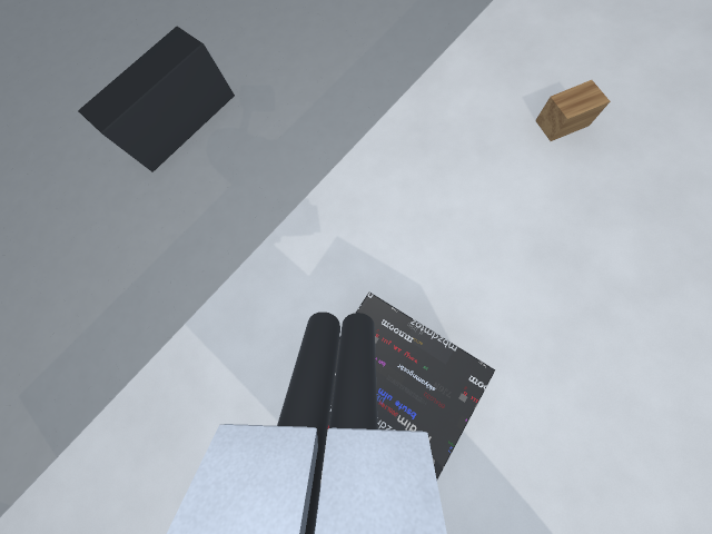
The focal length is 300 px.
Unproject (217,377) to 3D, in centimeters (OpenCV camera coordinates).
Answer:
(-11.6, 9.3, 25.2)

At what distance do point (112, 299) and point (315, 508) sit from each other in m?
1.45

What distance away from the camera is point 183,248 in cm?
120.1

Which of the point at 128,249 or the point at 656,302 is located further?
the point at 128,249

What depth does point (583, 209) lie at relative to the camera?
257mm

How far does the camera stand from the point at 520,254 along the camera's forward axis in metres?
0.25

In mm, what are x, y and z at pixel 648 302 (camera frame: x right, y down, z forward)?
(225, 27, 232)

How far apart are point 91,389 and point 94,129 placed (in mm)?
1187

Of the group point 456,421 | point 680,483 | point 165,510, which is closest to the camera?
point 456,421

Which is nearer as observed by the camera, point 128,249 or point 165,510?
point 165,510

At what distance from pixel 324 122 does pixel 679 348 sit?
4.346ft

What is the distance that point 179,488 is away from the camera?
0.761 ft

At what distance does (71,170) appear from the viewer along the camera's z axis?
1377 millimetres

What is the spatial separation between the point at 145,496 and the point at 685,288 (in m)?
0.45

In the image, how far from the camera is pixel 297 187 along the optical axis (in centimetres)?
122.1

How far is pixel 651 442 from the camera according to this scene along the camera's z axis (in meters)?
0.21

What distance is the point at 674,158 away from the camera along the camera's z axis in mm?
261
